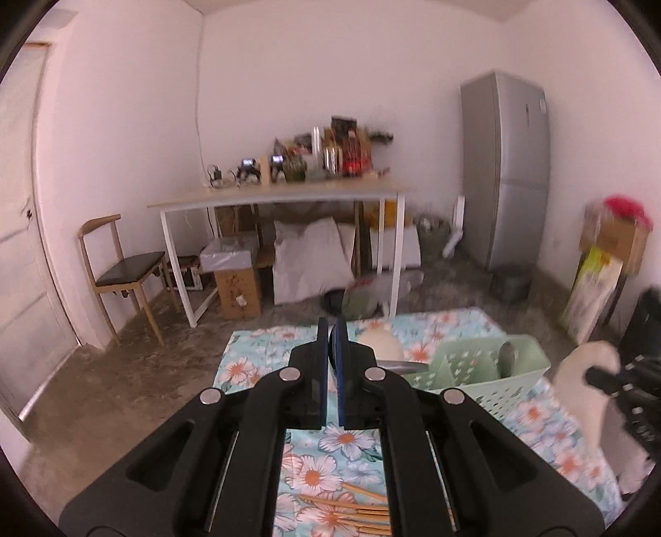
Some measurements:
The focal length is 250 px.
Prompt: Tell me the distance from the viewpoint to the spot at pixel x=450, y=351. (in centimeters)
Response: 26.1 centimeters

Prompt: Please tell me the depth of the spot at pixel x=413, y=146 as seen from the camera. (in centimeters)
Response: 197.1 centimeters

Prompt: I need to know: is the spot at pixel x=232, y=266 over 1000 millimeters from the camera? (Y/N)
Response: Y

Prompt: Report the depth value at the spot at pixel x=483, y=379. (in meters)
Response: 0.237 meters

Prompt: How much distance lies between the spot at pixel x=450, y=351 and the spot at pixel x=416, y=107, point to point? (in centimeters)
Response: 223.7 centimeters

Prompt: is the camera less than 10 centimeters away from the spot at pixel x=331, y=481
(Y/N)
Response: N

